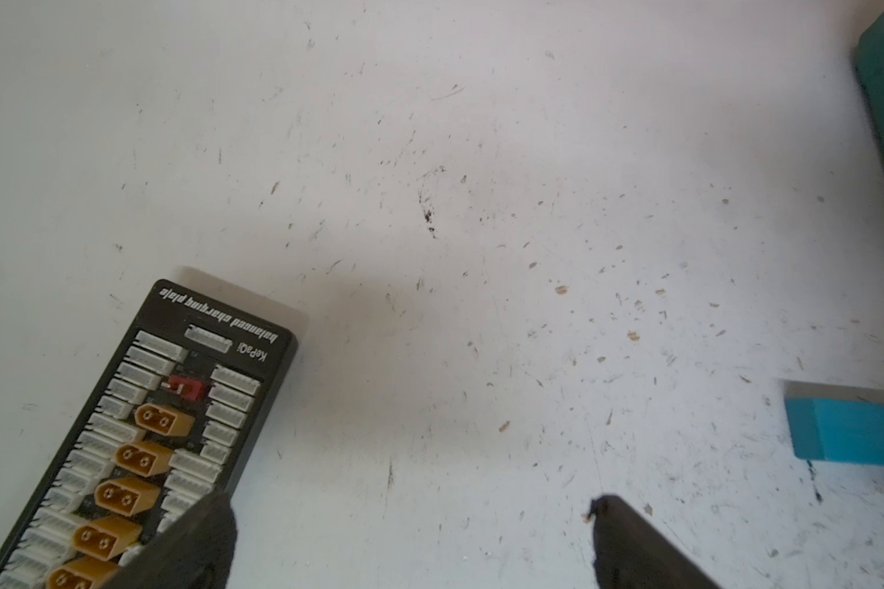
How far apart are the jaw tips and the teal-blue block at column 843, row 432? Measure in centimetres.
24.5
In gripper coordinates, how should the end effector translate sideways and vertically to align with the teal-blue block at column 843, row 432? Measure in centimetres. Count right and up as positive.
(22.1, -6.3)
